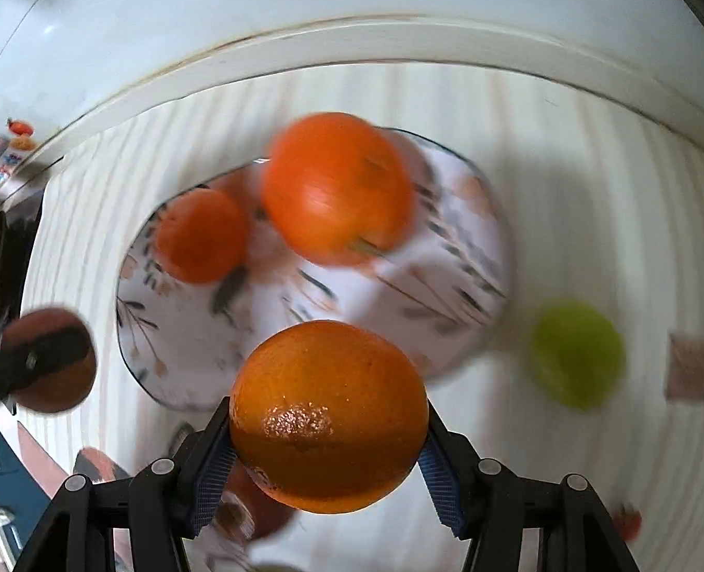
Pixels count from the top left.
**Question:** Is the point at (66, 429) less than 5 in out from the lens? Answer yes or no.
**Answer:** No

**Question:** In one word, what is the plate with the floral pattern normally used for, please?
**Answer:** Serving

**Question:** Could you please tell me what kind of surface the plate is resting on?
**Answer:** It is resting on a pale surface with faint stripes.

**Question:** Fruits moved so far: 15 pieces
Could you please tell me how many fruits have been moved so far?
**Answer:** 15 pieces

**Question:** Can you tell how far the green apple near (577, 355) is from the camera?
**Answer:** The depth of the green apple near (577, 355) is 5.0 in.

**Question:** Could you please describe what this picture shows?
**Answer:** A black gripper holds an orange fruit above a light striped surface, where a floral-patterned plate carries two more orange fruits and a round green object sits to the right.

